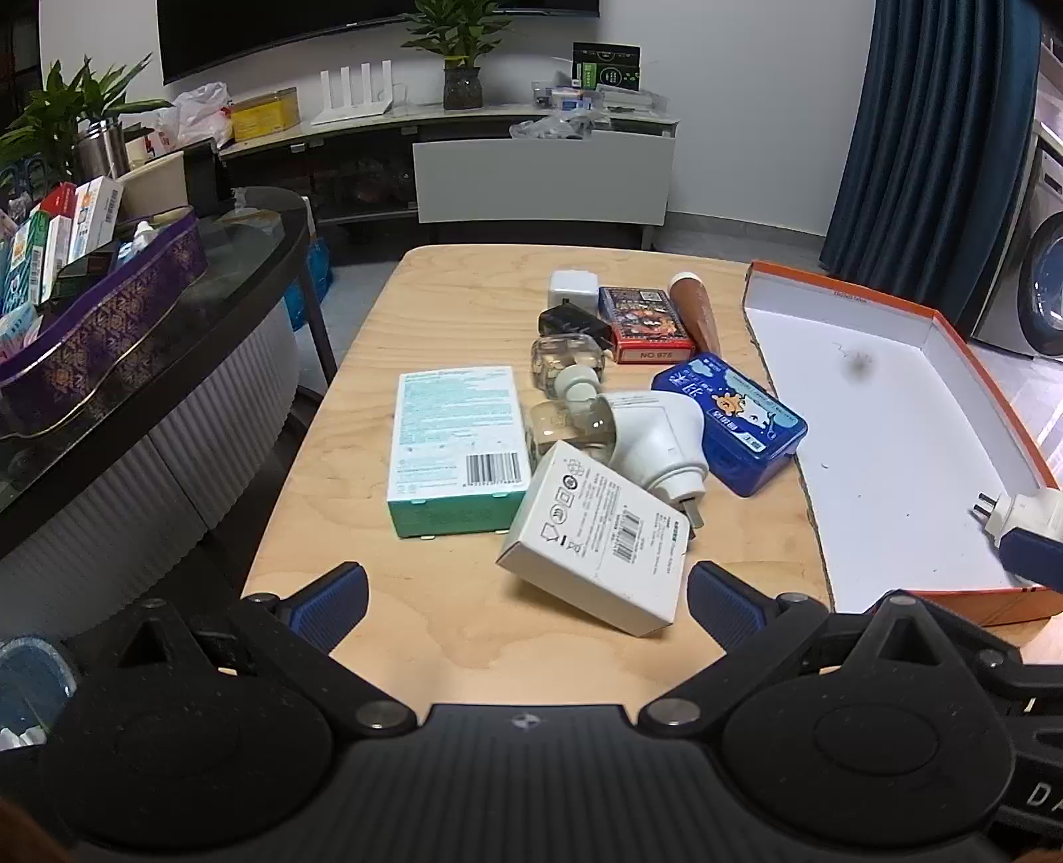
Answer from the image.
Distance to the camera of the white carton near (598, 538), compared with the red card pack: closer.
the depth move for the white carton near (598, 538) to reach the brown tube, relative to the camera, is farther
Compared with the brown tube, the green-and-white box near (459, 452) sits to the left in the photo.
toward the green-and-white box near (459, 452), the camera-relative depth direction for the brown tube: closer
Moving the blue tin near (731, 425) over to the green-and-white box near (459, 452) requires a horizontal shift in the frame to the left.
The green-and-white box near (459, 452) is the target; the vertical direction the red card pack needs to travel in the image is down.
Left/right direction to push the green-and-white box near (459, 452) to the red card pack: right.
